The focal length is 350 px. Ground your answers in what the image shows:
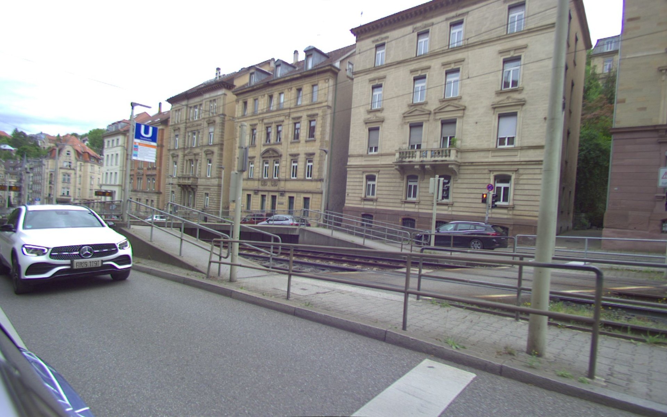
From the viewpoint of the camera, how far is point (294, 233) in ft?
55.5

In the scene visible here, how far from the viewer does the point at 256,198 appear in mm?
36838

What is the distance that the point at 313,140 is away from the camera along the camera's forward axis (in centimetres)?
3145

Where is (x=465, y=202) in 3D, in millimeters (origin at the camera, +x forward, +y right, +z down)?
(22333, 8847, -281)

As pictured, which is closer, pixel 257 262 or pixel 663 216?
pixel 257 262

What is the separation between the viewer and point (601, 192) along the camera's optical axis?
101ft

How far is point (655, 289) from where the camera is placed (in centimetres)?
748

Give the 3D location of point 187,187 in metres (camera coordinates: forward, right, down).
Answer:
(45.81, -18.66, -2.54)

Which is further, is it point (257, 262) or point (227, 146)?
point (227, 146)

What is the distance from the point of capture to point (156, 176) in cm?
5385

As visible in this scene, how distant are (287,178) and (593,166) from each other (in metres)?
27.0

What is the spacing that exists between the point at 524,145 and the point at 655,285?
14.0m

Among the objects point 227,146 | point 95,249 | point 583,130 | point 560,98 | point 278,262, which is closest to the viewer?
point 560,98

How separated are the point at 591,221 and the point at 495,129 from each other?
17066mm

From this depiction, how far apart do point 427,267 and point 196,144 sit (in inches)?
1648

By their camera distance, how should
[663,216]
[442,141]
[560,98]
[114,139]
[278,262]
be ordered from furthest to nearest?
1. [114,139]
2. [442,141]
3. [663,216]
4. [278,262]
5. [560,98]

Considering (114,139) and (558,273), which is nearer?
(558,273)

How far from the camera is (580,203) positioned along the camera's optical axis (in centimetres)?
3012

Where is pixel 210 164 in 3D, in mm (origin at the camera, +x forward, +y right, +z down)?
(44495, -15164, -5344)

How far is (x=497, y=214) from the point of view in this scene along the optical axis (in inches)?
829

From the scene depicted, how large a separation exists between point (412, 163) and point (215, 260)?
1772cm

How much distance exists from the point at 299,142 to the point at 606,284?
90.1ft

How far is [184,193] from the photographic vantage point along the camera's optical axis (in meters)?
48.2
